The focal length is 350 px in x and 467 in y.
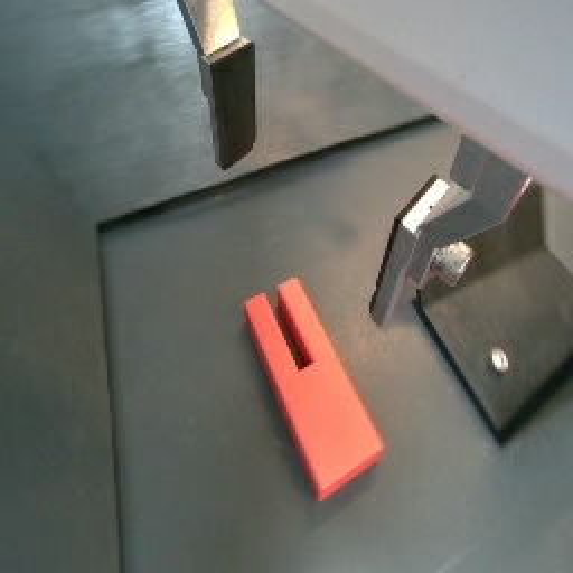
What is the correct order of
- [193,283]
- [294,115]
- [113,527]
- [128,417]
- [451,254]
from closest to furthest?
[451,254] → [113,527] → [128,417] → [193,283] → [294,115]

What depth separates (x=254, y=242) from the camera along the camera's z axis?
0.916 ft

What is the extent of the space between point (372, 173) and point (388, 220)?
48 millimetres

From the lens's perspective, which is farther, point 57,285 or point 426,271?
point 57,285

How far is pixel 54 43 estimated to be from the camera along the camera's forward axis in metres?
0.261

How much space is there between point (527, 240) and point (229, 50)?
9.61 inches

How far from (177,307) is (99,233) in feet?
0.296

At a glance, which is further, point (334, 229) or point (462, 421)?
point (334, 229)

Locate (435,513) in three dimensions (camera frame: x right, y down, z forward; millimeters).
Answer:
(83, 90, 185)

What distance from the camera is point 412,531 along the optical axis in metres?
0.181

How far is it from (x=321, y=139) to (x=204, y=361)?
0.618 ft

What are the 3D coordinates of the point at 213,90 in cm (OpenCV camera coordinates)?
(-2.7, -6.1, 14.3)

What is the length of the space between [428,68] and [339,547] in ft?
0.560

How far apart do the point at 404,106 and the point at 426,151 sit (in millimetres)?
41

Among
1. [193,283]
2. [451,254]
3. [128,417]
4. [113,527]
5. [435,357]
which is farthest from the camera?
[193,283]

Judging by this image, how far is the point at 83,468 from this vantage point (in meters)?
0.174

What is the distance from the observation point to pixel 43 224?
0.762 feet

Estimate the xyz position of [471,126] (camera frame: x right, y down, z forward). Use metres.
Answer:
(0.036, -0.023, 0.065)

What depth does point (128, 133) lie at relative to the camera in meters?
0.278

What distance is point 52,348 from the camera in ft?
0.635

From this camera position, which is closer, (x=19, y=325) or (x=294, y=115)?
(x=19, y=325)

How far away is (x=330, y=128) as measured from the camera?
32.4cm

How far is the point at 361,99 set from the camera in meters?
0.332
